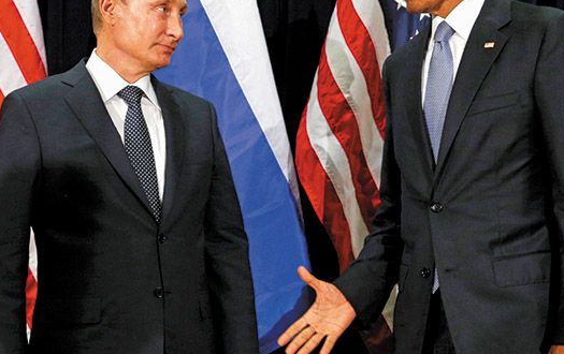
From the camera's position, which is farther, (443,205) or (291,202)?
(291,202)

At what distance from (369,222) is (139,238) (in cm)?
105

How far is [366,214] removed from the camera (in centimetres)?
292

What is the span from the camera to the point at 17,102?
206 cm

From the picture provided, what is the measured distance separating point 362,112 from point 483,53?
2.93 feet

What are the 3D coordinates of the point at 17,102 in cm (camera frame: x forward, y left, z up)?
(206, 56, 16)

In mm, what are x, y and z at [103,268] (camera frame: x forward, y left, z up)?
(2020, 368, -190)

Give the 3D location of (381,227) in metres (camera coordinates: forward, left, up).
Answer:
(2.33, -0.24, -0.12)

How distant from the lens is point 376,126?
2.92 metres

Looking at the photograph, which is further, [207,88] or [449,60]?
[207,88]

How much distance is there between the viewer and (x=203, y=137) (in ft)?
7.24

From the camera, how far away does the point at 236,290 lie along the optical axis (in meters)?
2.19

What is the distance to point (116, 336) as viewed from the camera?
201 centimetres

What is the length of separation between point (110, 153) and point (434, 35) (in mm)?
768

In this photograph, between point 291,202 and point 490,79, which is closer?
point 490,79

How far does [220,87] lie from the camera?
291 cm

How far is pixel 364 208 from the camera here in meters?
2.92

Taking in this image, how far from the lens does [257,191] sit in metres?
2.89

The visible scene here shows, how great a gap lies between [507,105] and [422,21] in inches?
37.5

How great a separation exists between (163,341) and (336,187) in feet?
3.32

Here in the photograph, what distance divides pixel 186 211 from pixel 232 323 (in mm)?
278
